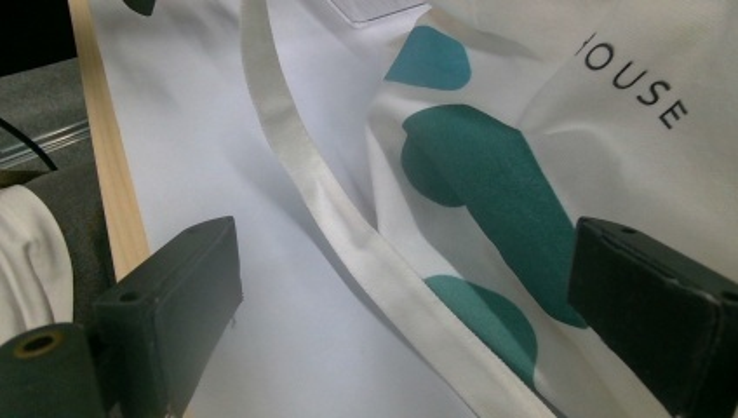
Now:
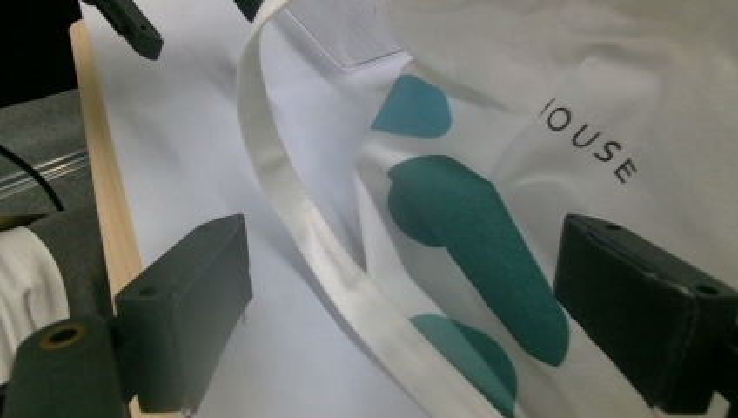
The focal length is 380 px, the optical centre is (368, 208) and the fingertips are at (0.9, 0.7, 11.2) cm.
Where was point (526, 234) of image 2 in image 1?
[556, 185]
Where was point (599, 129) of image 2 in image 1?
[646, 67]
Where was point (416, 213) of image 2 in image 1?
[433, 166]
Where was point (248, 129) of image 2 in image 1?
[252, 75]
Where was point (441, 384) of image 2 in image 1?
[456, 346]
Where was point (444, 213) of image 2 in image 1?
[465, 164]
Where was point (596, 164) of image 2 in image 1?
[638, 109]
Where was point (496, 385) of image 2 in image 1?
[515, 349]
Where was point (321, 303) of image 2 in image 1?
[329, 263]
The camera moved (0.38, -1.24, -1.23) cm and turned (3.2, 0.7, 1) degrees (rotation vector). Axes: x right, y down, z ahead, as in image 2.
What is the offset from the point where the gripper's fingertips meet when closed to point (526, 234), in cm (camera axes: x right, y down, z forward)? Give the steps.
Match in image 1: (556, 185)
Lens distortion: small
With the camera's turn undone = (556, 185) rotated by (-3.2, -0.7, -1) degrees = (550, 203)
Shift in y = 203 - 234 = -31 px
Pixels from centre = 203 - 208 = -5 px
Depth = (focal length * move down - pixels from centre * move ahead) / shift = (380 * (-1.24) - (-5) * (-1.23)) / (-31) = (-471.2 - 6.15) / (-31) = -477.35 / (-31) = 15.4 cm
Right of the camera = (x - centre x) * depth / focal length = (526 - 368) * 15.4 / 380 = 6.4 cm
Down from the camera = (y - centre y) * depth / focal length = (234 - 208) * 15.4 / 380 = 1.1 cm
Offset = (right, down, depth) - fingertips = (6.4, 1.1, 15.4) - (0.9, 0.7, 11.2) = (5.5, 0.4, 4.2) cm
Is that point where the fingertips would close? no
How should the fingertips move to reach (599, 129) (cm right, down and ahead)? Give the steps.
Match in image 1: (646, 67)
Lens distortion: small
With the camera's turn undone = (646, 67) rotated by (-3.2, -0.7, -1) degrees = (632, 87)
Shift in y = 87 - 129 = -42 px
Pixels from centre = 87 - 208 = -121 px
Depth = (focal length * move down - pixels from centre * move ahead) / shift = (380 * (-1.24) - (-121) * (-1.23)) / (-42) = (-471.2 - 148.83) / (-42) = -620.03 / (-42) = 14.8 cm
Right of the camera = (x - centre x) * depth / focal length = (599 - 368) * 14.8 / 380 = 9.0 cm
Down from the camera = (y - centre y) * depth / focal length = (129 - 208) * 14.8 / 380 = -3.1 cm
Offset = (right, down, depth) - fingertips = (9.0, -3.1, 14.8) - (0.9, 0.7, 11.2) = (8.1, -3.8, 3.6) cm
Is that point where the fingertips would close? no
